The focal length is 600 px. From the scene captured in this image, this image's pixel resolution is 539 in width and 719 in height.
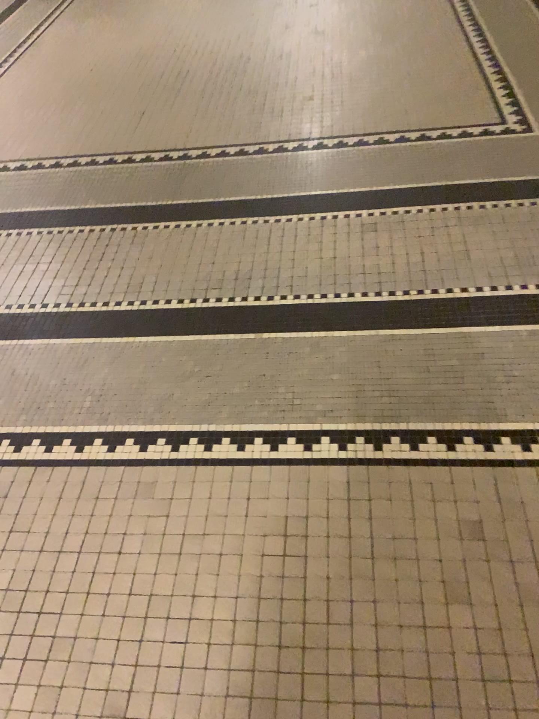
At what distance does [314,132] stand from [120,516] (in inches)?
72.8

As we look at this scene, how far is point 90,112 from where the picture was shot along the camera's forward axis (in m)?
2.95

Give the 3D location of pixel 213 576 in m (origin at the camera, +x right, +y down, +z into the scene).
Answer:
(-0.11, 0.45, 1.20)

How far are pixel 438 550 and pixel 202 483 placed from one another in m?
0.53

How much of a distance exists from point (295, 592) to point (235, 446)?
1.24 feet

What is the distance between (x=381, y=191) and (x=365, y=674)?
1597 mm

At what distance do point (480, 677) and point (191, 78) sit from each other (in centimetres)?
302

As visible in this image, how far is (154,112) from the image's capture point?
2869 mm

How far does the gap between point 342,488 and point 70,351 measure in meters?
0.90

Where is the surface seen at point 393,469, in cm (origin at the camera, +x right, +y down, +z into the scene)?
(28, 26, 133)

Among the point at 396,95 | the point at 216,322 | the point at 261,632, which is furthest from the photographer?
the point at 396,95

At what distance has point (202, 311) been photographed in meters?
1.78

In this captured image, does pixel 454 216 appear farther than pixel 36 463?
Yes

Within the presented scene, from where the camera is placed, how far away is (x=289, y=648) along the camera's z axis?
1090mm

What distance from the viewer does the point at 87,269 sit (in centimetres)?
202

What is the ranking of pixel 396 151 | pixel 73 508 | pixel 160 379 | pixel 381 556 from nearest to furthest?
1. pixel 381 556
2. pixel 73 508
3. pixel 160 379
4. pixel 396 151

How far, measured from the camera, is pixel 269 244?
1978 millimetres

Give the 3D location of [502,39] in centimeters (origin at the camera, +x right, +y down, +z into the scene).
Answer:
(117, -156, 297)

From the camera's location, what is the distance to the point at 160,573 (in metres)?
1.22

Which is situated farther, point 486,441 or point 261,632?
point 486,441

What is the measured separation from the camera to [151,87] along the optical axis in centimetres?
312

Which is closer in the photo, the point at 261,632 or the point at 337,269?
the point at 261,632

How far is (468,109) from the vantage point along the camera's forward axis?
2.50 m
